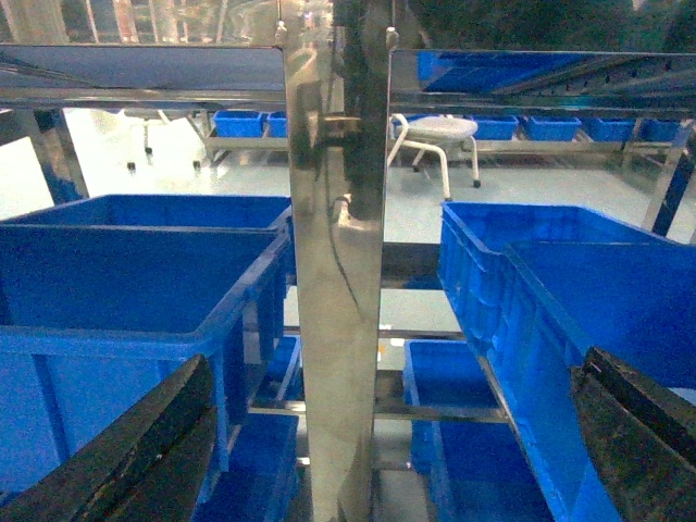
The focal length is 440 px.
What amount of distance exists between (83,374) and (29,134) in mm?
818

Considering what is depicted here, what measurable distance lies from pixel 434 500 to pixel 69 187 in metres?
1.03

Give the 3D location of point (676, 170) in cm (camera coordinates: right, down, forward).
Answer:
(63.5, -20.0, 86.7)

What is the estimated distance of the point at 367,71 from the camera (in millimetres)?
152

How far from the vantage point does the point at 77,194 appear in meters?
0.98

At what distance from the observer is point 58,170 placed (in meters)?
0.95

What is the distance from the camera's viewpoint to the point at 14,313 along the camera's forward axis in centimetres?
68.2

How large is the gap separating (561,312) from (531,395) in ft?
0.36

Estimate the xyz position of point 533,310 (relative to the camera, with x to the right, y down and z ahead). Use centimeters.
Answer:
(18.2, 4.1, 45.5)

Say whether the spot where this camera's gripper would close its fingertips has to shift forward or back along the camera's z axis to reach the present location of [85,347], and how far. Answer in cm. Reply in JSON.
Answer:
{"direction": "forward", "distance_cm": 21.3}

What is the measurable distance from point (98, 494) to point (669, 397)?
95 millimetres

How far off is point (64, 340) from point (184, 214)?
733 mm

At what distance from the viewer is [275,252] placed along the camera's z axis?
0.56 metres

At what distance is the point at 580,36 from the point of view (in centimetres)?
15.3

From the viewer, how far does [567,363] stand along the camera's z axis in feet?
1.19

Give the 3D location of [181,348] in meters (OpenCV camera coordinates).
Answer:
(-0.125, 0.055, 0.311)

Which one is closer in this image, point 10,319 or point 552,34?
point 552,34

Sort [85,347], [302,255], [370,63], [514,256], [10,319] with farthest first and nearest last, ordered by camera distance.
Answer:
[10,319] > [514,256] > [85,347] > [302,255] > [370,63]

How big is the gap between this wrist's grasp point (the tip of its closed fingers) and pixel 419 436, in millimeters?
926

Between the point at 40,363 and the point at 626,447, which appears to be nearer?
the point at 626,447

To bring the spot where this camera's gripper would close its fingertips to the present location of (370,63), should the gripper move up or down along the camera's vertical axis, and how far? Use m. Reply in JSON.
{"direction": "up", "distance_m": 0.094}

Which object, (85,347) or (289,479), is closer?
(85,347)

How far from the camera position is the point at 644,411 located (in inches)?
3.15

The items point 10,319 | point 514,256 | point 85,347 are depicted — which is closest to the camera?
point 85,347

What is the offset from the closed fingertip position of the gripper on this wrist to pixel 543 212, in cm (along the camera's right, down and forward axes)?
(41.0, -15.4, 89.0)

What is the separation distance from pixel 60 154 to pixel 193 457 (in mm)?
1068

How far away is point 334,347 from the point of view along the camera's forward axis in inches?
8.28
